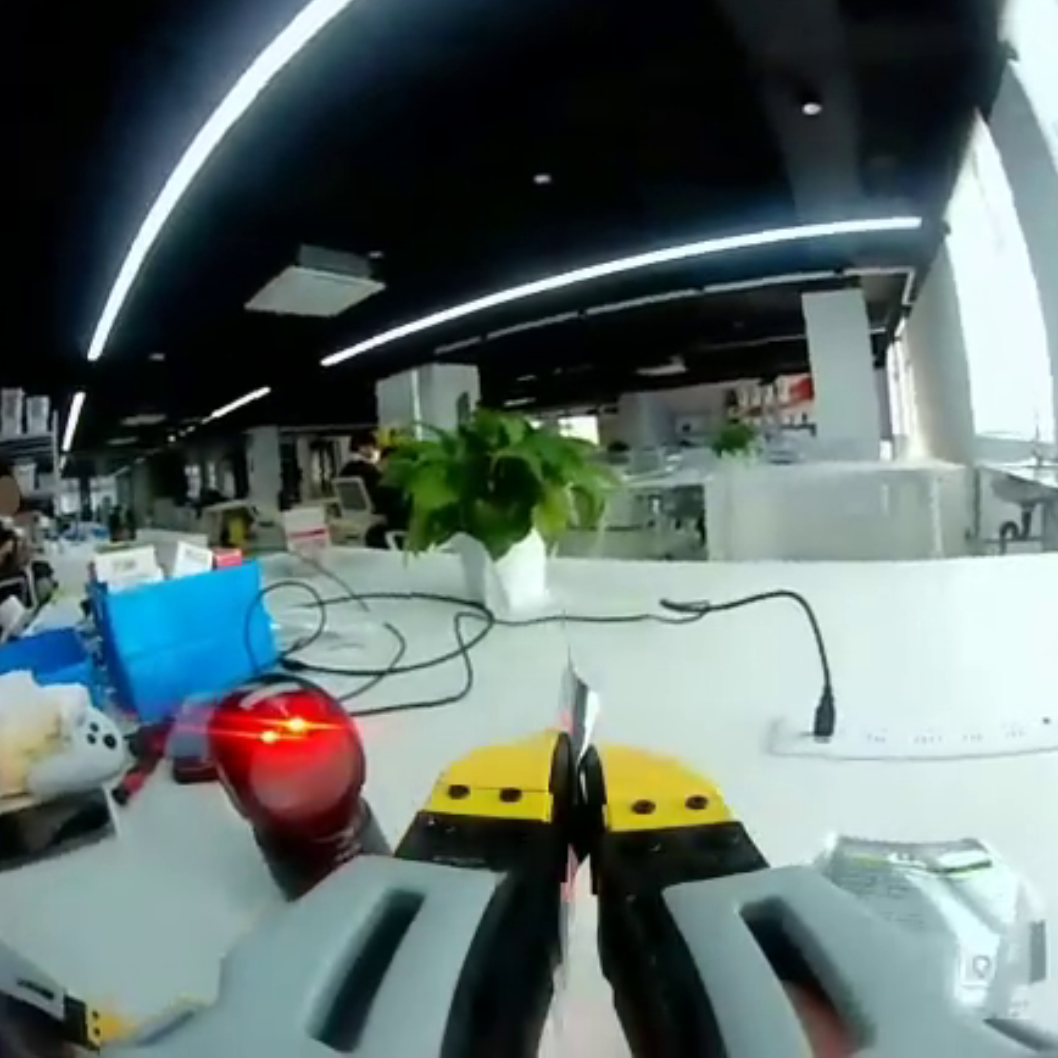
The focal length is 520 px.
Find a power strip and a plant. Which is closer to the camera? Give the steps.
Power strip: at (998, 742), depth ≈ 26.6 cm
Plant: at (500, 479), depth ≈ 71.5 cm
Comparison: 26.6 < 71.5
Closer to the camera: power strip
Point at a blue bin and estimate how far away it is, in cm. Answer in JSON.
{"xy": [174, 644], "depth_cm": 40.4}
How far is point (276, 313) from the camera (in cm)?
357.2
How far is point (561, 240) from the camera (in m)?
3.532
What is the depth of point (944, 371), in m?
3.707
